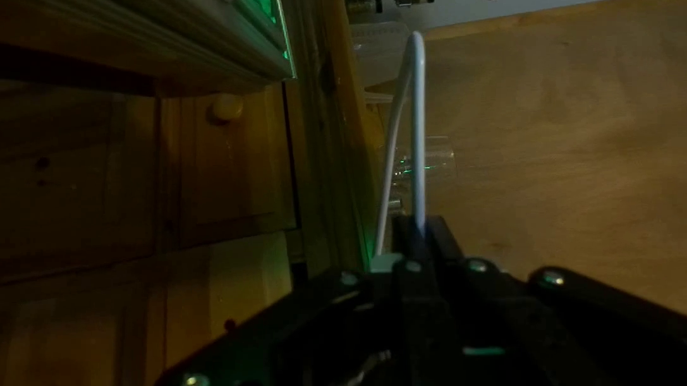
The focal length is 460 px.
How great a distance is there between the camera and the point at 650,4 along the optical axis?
1.118 meters

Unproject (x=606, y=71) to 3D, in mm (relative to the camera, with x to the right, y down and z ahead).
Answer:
(591, -275, 1047)

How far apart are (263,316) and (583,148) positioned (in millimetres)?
1016

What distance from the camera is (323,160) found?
1.967ft

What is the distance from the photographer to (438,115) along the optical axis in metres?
1.030

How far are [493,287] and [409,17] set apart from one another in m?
1.154

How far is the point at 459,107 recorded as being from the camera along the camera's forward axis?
3.390 feet

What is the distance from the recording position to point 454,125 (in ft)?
3.331

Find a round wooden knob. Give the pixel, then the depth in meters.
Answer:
(226, 108), 0.651 meters

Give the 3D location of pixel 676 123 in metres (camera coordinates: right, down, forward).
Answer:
(0.699, -0.147, 0.982)

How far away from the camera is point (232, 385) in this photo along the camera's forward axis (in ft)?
0.280

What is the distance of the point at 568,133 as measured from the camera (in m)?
0.989

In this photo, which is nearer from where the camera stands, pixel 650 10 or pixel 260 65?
pixel 260 65

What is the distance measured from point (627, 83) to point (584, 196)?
0.309 meters

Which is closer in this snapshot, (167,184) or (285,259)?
(285,259)

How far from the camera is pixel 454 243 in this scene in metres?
0.145

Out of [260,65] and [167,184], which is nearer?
[260,65]

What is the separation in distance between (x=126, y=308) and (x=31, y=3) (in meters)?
0.489
